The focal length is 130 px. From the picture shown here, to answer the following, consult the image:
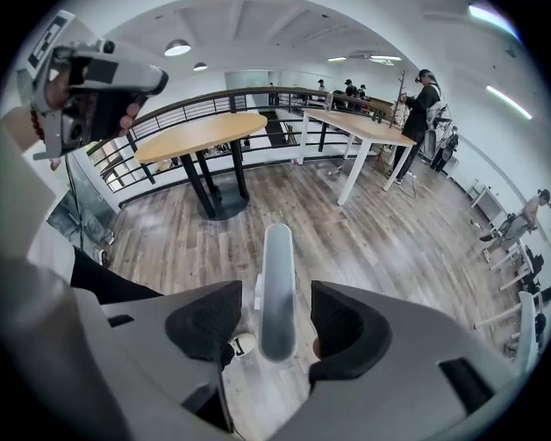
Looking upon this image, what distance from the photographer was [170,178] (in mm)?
1541

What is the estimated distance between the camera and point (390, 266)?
0.899 metres

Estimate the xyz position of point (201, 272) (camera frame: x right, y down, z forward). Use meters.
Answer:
(-0.555, 0.395, 0.887)

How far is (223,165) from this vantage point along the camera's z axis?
5.522ft

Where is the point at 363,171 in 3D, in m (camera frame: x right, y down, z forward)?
(1.411, -0.770, 1.818)

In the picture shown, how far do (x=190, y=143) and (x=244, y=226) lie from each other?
2.547 feet

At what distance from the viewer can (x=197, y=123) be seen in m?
0.867

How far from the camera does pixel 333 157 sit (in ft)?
6.599

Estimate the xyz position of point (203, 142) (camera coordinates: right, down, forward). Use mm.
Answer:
(-334, -357, 512)

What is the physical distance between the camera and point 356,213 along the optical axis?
1.269 metres

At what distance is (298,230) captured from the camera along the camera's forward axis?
1.135m

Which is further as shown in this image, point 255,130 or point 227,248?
point 227,248

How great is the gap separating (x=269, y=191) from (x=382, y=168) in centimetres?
219.3

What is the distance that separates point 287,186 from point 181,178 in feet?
4.694

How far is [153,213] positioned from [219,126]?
1.344 m

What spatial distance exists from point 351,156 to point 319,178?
1121mm

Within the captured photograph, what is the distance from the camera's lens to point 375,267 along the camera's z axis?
906 mm

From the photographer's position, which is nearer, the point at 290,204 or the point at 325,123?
the point at 290,204

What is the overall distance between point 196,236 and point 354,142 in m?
2.982

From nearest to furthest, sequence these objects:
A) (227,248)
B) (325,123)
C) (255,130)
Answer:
(255,130)
(227,248)
(325,123)

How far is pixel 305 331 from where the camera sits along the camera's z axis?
0.677 meters

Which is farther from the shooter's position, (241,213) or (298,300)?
(241,213)

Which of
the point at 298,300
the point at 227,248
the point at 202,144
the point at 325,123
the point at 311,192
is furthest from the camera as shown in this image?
the point at 325,123
